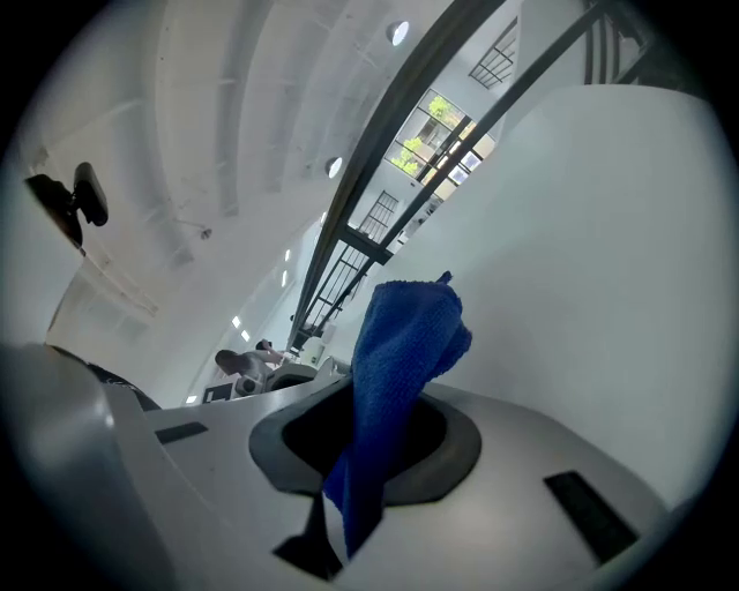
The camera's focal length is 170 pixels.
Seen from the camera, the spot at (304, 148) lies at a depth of 3.69 meters.
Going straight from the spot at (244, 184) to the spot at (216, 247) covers 1.53 meters.
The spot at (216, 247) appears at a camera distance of 2.95 meters.
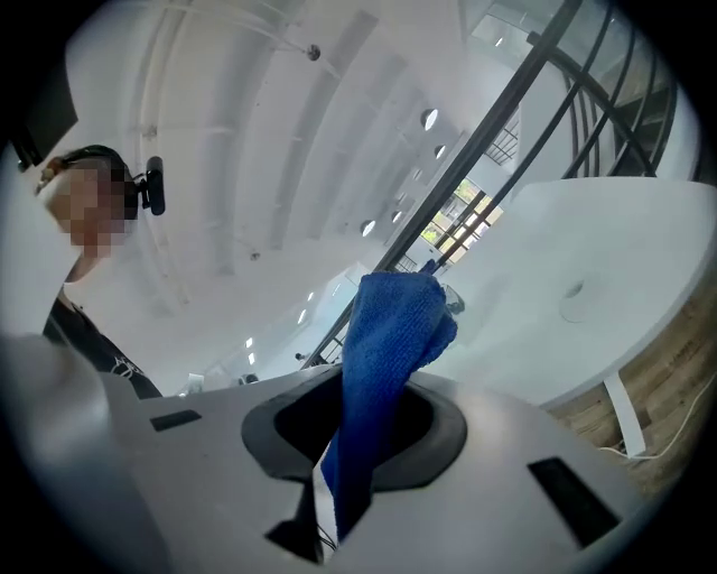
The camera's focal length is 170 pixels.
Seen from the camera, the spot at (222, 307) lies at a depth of 3.06 meters.
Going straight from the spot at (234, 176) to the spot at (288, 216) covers 1.80 meters.
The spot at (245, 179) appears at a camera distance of 2.37 meters.
